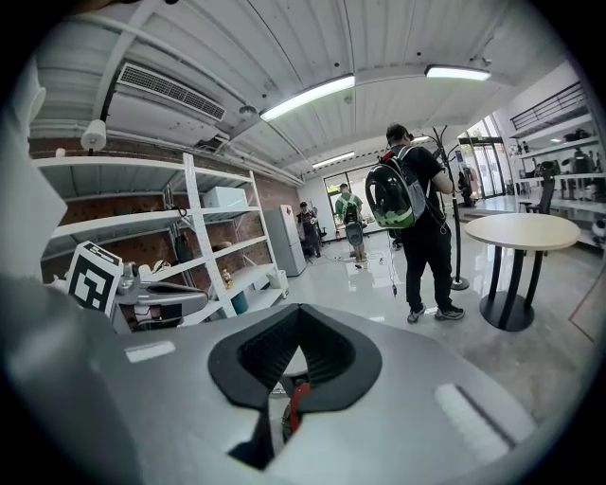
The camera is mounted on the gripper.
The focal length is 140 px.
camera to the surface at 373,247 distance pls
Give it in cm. 328.3 centimeters or so.
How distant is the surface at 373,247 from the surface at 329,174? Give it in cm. My estimate is 309.4 centimeters.
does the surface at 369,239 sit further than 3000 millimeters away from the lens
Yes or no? Yes.
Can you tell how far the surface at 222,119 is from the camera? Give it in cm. Roughly 150.3 centimeters from the viewpoint.
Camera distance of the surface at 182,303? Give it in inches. Estimated at 5.6 inches.
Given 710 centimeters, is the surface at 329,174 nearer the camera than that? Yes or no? Yes.
